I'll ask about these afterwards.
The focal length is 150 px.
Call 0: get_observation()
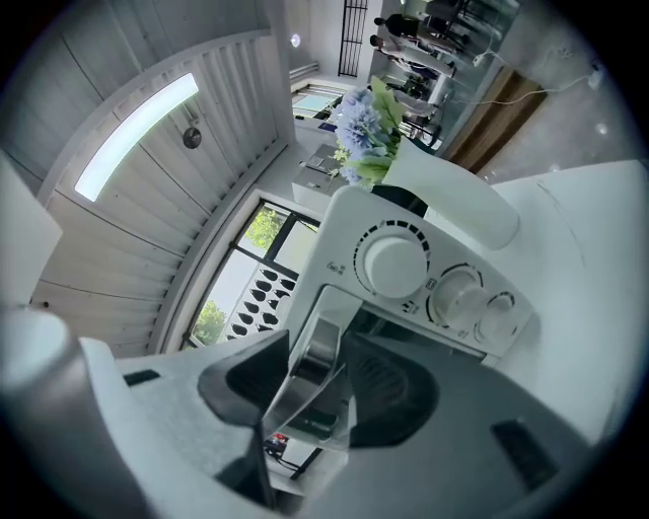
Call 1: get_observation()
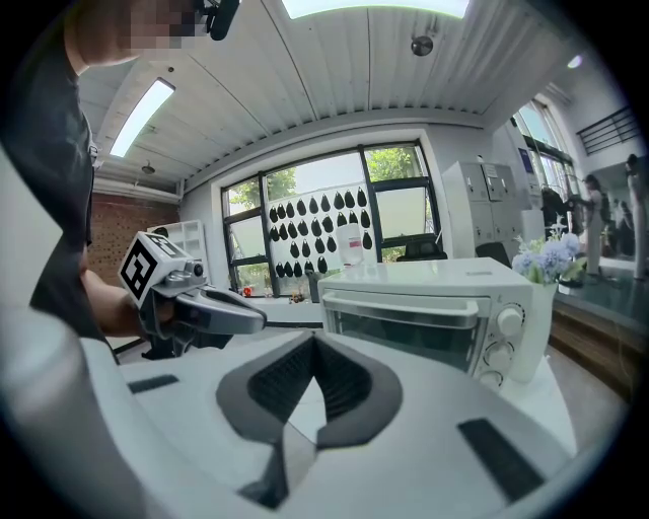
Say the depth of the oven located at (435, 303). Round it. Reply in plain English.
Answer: Roughly 0.2 metres from the viewpoint.
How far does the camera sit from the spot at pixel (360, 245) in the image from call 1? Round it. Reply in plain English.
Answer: About 1.7 metres from the camera.
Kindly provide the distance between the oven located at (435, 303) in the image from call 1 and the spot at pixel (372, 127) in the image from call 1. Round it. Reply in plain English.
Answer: Straight line: 2.5 metres.
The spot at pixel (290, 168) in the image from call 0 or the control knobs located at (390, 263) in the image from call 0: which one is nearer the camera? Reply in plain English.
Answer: The control knobs located at (390, 263) in the image from call 0 is closest.
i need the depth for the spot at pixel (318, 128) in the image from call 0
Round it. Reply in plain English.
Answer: 2.8 metres.
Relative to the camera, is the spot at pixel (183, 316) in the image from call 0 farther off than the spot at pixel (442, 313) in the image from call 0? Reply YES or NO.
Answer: YES
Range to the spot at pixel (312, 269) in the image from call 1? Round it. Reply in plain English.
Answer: Approximately 2.4 metres.
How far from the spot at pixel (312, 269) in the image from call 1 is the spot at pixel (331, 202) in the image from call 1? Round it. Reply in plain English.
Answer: About 1.1 metres, straight-line.
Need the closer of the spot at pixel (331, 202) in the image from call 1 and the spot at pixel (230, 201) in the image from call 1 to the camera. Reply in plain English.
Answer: The spot at pixel (331, 202) in the image from call 1 is the nearer one.
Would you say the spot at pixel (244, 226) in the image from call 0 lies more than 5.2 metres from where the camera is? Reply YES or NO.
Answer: NO
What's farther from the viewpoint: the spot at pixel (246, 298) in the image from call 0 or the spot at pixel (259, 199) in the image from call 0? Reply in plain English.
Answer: The spot at pixel (259, 199) in the image from call 0, by depth.
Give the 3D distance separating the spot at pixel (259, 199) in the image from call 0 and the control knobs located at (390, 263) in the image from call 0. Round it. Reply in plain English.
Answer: 2.9 metres or so.
